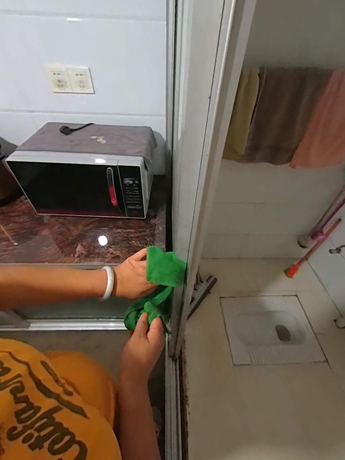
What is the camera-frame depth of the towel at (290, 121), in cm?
84.7
